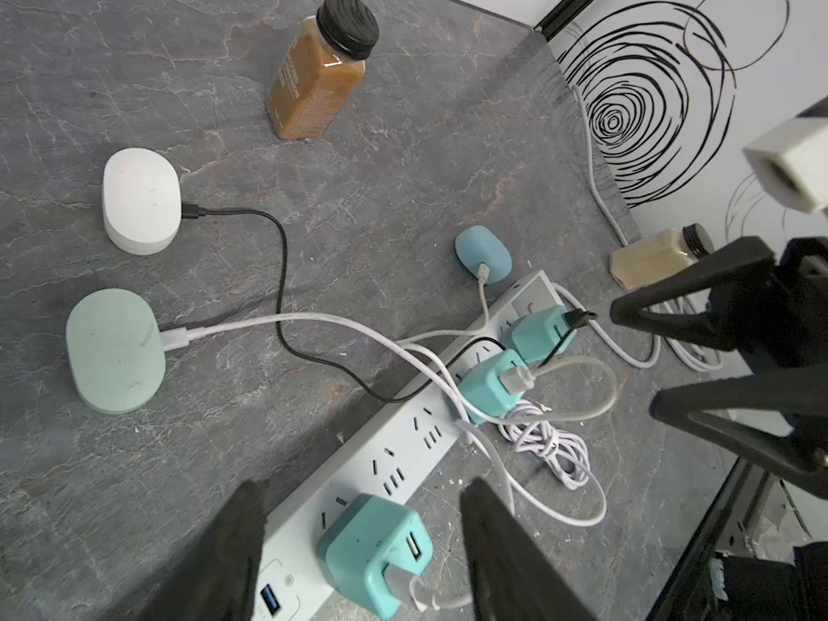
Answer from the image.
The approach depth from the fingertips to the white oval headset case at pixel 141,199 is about 6.4 inches.
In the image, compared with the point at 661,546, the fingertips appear higher.
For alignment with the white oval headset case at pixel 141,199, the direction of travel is left.
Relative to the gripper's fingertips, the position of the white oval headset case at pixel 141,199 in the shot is higher.
